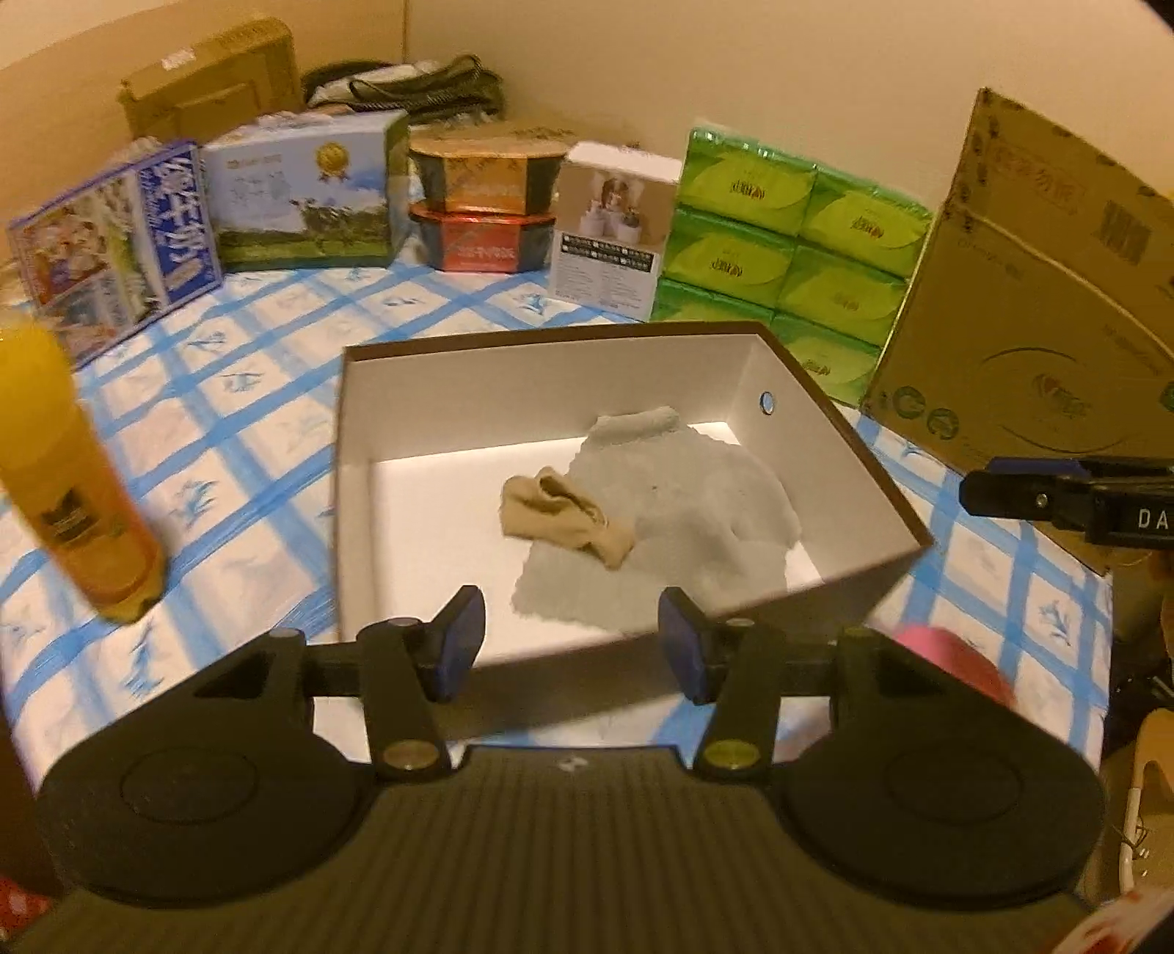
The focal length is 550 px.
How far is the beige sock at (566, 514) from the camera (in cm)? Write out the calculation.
Physical size: about 10.4 cm
Edges: (501, 493), (633, 536)
Apparent size = sqrt((633 - 501)^2 + (536 - 493)^2) = 139 px
Depth = focal length * physical size / apparent size = 550 * 10.4 / 139 = 41.2 cm
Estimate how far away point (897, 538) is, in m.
0.32
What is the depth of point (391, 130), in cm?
57.9
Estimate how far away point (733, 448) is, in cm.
48.6
